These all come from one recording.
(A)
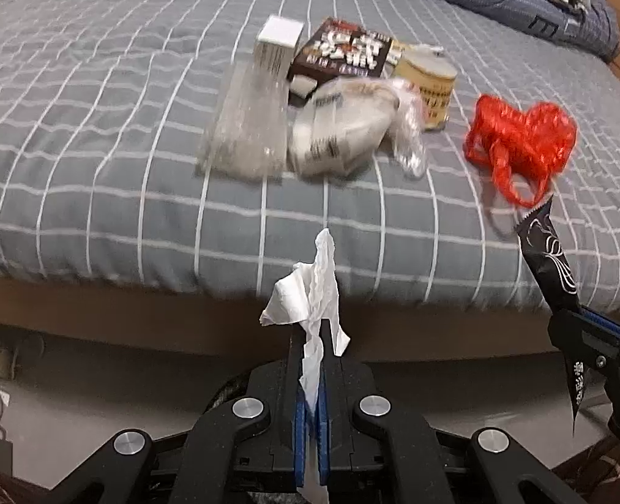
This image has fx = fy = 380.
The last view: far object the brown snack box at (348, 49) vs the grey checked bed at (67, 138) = the brown snack box
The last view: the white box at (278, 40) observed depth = 0.33 meters
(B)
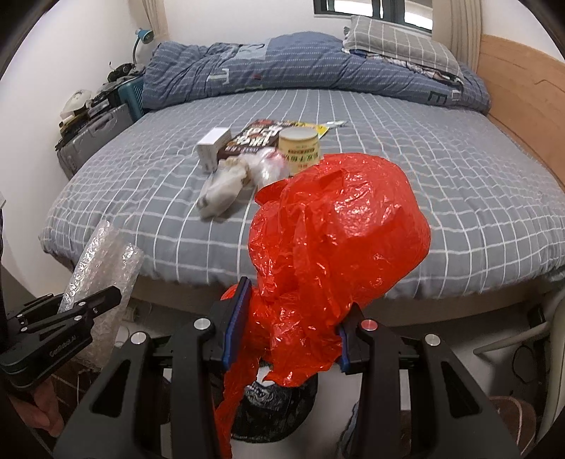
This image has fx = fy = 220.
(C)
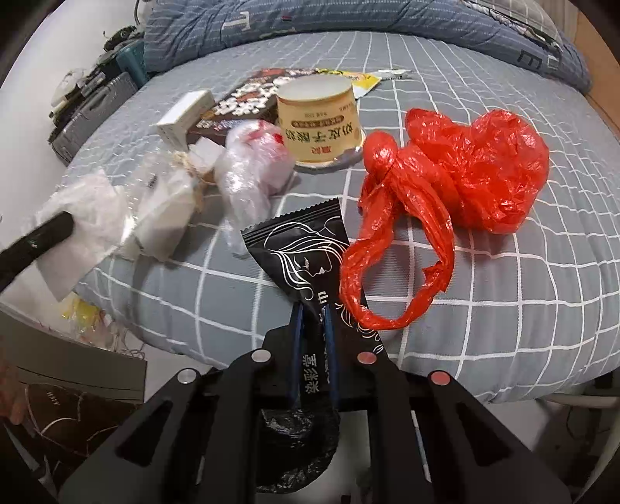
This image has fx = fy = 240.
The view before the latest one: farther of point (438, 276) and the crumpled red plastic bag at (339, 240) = point (438, 276)
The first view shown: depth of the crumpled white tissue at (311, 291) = 0.12 meters
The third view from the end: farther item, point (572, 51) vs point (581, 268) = point (572, 51)
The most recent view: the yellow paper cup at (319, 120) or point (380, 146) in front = point (380, 146)
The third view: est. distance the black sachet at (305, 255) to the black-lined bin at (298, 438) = 0.62 meters
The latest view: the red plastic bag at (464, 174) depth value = 0.13 meters
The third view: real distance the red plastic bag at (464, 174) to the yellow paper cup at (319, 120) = 0.11 meters
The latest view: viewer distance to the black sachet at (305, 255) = 0.13 meters
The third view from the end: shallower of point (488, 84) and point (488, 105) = point (488, 105)
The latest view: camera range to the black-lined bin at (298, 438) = 0.50 meters
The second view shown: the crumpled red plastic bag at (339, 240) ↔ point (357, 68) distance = 1.04 meters
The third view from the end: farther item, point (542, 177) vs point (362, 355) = point (362, 355)
